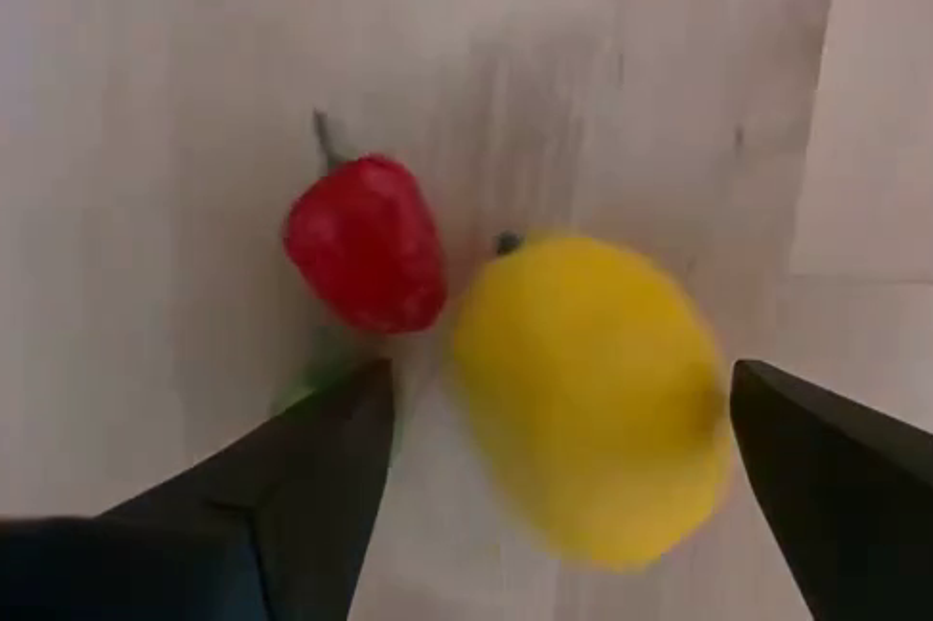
left/right shift for the yellow lemon at (594, 397) ... right: 0.2 in
depth to the yellow lemon at (594, 397) ... 4.2 in
